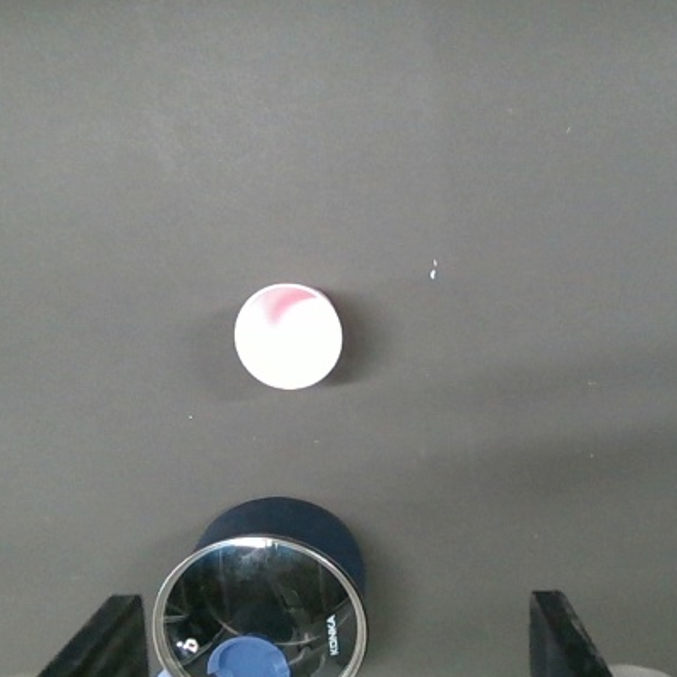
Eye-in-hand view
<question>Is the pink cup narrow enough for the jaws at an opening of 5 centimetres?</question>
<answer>nope</answer>
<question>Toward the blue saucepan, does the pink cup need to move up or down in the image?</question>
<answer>down</answer>
